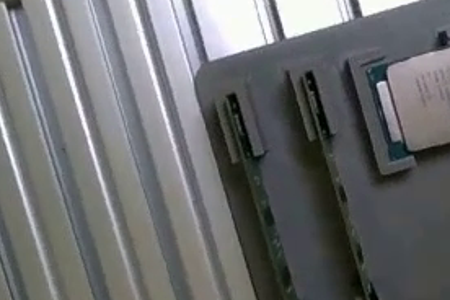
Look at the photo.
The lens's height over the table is 32.1 cm.
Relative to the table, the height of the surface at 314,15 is 0.0 cm.
